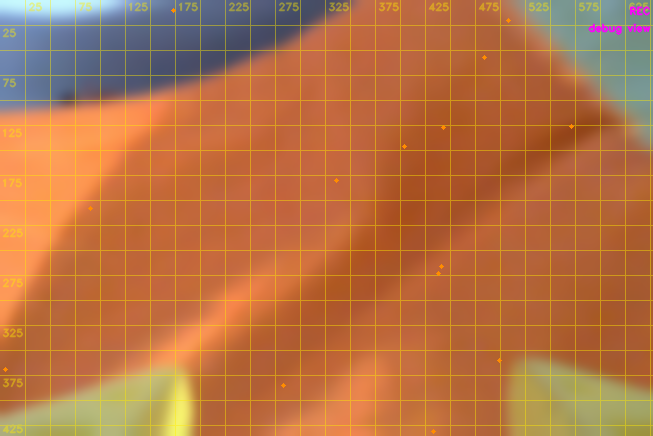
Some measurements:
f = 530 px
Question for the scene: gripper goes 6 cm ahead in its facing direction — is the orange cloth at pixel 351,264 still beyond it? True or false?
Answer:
true
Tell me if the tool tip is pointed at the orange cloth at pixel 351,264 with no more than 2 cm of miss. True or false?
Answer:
false
